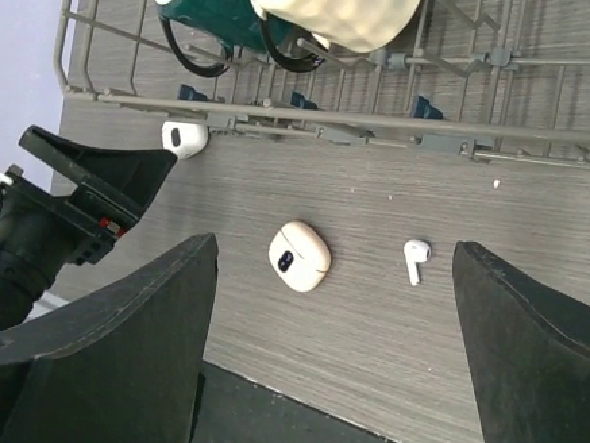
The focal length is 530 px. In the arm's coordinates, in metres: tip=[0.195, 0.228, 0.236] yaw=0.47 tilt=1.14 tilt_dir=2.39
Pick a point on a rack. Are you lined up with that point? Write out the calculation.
Rack: at (465, 85)
Where the gripper would land if it went straight down: (548, 268)
Offset right in the image ≈ -0.046 m
Offset up in the image ≈ 0.123 m
Image right, in the arm's axes = (cos(yaw), sin(yaw)) = (cos(0.47), sin(0.47)) = (0.892, 0.453)
Image up, in the arm's axes = (-sin(yaw), cos(yaw)) = (-0.453, 0.892)
Move = offset right × image right + offset up × image up = -0.046 × (0.892, 0.453) + 0.123 × (-0.453, 0.892) = (-0.097, 0.089) m
Goal = tip + move = (0.195, 0.228) + (-0.097, 0.089) = (0.098, 0.317) m
Length of the move = √((-0.097)² + 0.089²) = 0.132 m
Lined up (within 0.02 m)? 0.132 ≥ 0.02, so no
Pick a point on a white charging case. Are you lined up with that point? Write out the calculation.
White charging case: at (300, 254)
Where the gripper would land if it went straight down: (548, 268)
Offset right in the image ≈ -0.176 m
Offset up in the image ≈ 0.011 m
Image right, in the arm's axes = (cos(yaw), sin(yaw)) = (cos(0.47), sin(0.47)) = (0.892, 0.453)
Image up, in the arm's axes = (-sin(yaw), cos(yaw)) = (-0.453, 0.892)
Move = offset right × image right + offset up × image up = -0.176 × (0.892, 0.453) + 0.011 × (-0.453, 0.892) = (-0.162, -0.070) m
Goal = tip + move = (0.195, 0.228) + (-0.162, -0.070) = (0.033, 0.158) m
Length of the move = √((-0.162)² + (-0.070)²) = 0.176 m
Lined up (within 0.02 m)? 0.176 ≥ 0.02, so no
